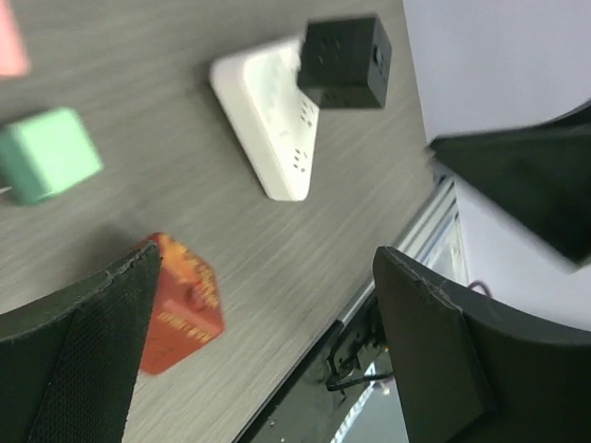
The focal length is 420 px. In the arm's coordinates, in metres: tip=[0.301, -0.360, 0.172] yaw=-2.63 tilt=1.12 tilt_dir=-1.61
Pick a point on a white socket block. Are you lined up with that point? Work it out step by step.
White socket block: pixel (272, 117)
Spot straight below the gripper: (84, 229)
Gap right in the picture ≈ 0.120 m
Gap up in the picture ≈ 0.081 m
Picture right, in the arm's axes = (cos(yaw), sin(yaw)) = (cos(-2.63), sin(-2.63)) = (-0.872, -0.490)
Picture up, in the arm's axes = (-sin(yaw), cos(yaw)) = (0.490, -0.872)
Move = gap right × picture right + gap up × picture up = 0.120 × (-0.872, -0.490) + 0.081 × (0.490, -0.872) = (-0.065, -0.129) m
New position = tip + move = (0.301, -0.360) + (-0.065, -0.129) = (0.236, -0.489) m
Length of the move = √((-0.065)² + (-0.129)²) = 0.144 m
Lined up (within 0.02 m)? 0.144 ≥ 0.02, so no
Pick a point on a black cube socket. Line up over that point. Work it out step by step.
Black cube socket: pixel (345, 68)
Spot straight below the gripper: (84, 229)
Gap right in the picture ≈ 0.161 m
Gap up in the picture ≈ 0.119 m
Picture right, in the arm's axes = (cos(yaw), sin(yaw)) = (cos(-2.63), sin(-2.63)) = (-0.872, -0.490)
Picture up, in the arm's axes = (-sin(yaw), cos(yaw)) = (0.490, -0.872)
Move = gap right × picture right + gap up × picture up = 0.161 × (-0.872, -0.490) + 0.119 × (0.490, -0.872) = (-0.082, -0.183) m
New position = tip + move = (0.301, -0.360) + (-0.082, -0.183) = (0.219, -0.543) m
Length of the move = √((-0.082)² + (-0.183)²) = 0.201 m
Already lined up (within 0.02 m)? 0.201 ≥ 0.02, so no
